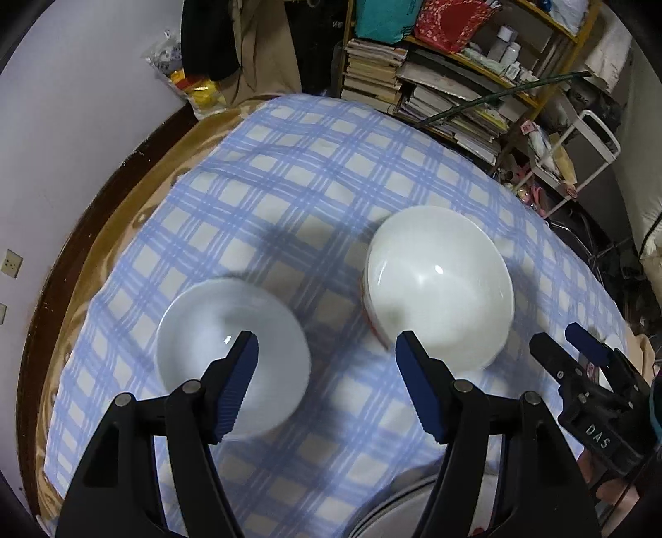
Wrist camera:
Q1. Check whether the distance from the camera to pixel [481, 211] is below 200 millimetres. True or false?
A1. false

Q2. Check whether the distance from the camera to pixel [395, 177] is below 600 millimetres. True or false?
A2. true

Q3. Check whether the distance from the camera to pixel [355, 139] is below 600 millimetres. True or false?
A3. true

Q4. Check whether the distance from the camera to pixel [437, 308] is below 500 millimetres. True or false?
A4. true

